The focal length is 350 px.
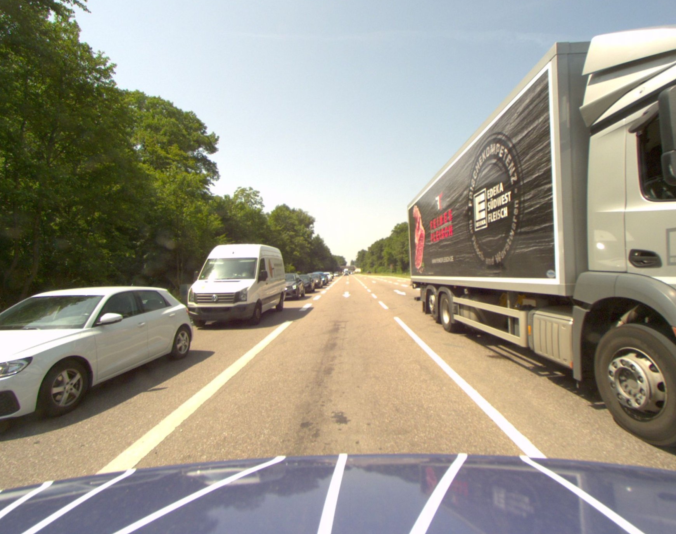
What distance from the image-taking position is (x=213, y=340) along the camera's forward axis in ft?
29.9

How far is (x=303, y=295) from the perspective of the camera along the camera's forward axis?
22.7 m

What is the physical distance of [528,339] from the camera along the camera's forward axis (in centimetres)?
444

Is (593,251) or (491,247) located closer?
(593,251)

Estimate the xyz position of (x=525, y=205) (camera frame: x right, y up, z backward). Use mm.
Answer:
(2127, 686, -3963)

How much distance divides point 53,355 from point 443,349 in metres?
6.32

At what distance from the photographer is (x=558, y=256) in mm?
3779

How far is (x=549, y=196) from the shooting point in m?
3.88

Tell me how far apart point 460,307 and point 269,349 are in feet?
13.7

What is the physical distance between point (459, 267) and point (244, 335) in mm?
6010

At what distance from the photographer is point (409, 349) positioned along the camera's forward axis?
23.9 ft

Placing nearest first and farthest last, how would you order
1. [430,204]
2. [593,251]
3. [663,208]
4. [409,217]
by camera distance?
[663,208], [593,251], [430,204], [409,217]

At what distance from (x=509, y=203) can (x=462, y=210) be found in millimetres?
1881

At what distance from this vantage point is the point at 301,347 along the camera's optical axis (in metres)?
7.87

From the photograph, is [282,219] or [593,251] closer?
[593,251]

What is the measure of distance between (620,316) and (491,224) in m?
2.65

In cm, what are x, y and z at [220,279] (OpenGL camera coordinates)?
(-394, -43, -1203)

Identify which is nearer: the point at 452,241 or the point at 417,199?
the point at 452,241

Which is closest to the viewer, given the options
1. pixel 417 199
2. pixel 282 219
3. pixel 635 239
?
pixel 635 239

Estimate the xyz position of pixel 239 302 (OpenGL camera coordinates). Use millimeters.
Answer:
(-2745, -1003, -9971)

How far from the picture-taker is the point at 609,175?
320cm

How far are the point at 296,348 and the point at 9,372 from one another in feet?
15.9

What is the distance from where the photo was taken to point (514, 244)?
408 centimetres
